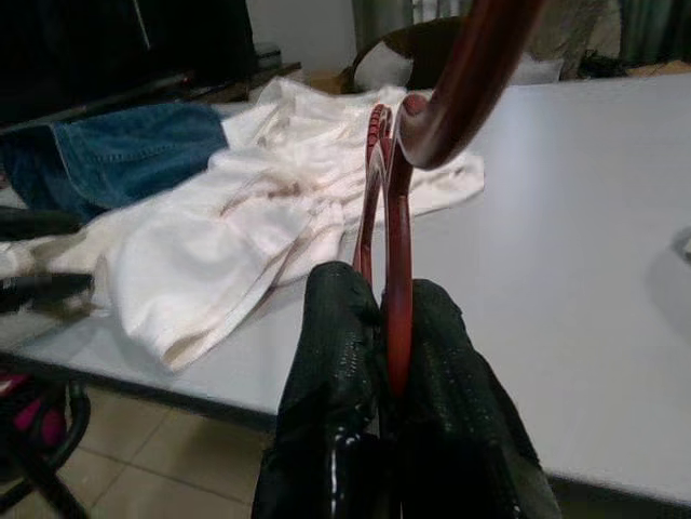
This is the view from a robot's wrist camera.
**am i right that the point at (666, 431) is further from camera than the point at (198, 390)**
No

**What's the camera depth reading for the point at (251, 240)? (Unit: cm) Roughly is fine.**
28cm

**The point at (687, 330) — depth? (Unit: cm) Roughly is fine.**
22cm

